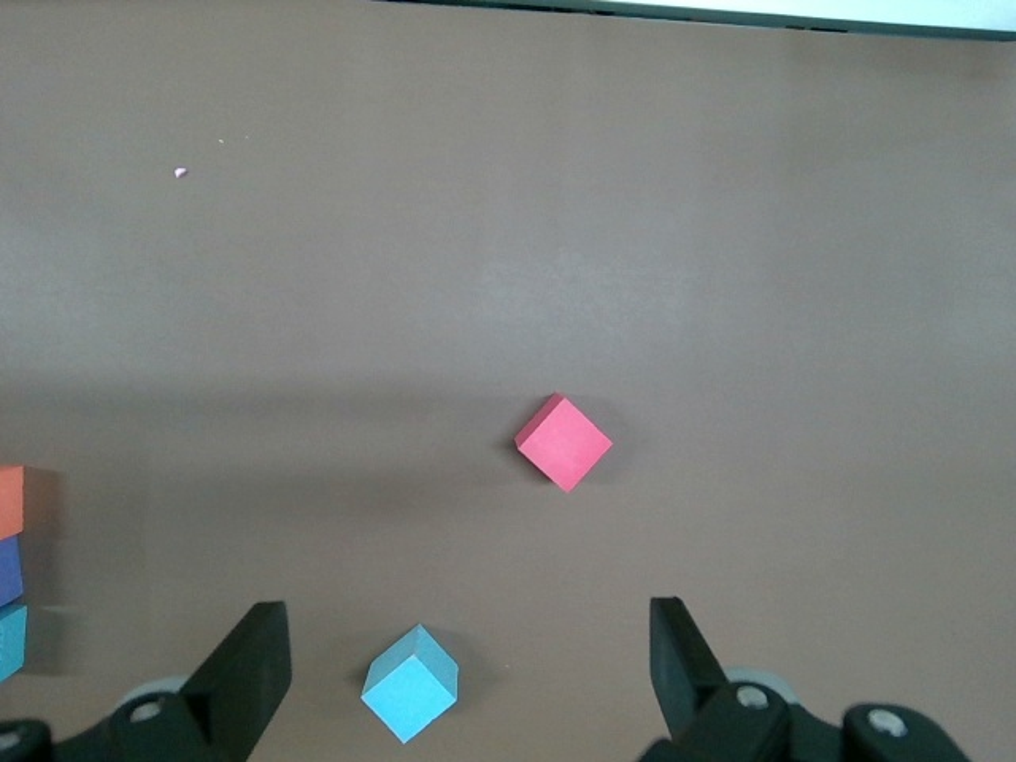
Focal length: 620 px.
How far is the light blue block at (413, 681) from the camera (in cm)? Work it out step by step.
True size ≈ 7.9 cm
Edge pixels: (377, 713), (447, 653)
Size in pixels = √((447 − 377)² + (713 − 653)²) = 92 px
Depth = focal length × true size ÷ size in pixels = 620 × 7.9 ÷ 92 = 53.2 cm
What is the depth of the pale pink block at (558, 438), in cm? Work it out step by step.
True size ≈ 6.7 cm
Edge pixels: (533, 416), (591, 468)
Size in pixels = √((591 − 533)² + (468 − 416)²) = 78 px
Depth = focal length × true size ÷ size in pixels = 620 × 6.7 ÷ 78 = 53.3 cm
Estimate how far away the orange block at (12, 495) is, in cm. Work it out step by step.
True size ≈ 6.2 cm
Edge pixels: (12, 467), (12, 535)
Size in pixels = 535 − 467 = 68 px
Depth = focal length × true size ÷ size in pixels = 620 × 6.2 ÷ 68 = 56.5 cm
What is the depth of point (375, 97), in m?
0.56
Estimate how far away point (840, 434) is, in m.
0.60
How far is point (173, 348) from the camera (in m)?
0.56
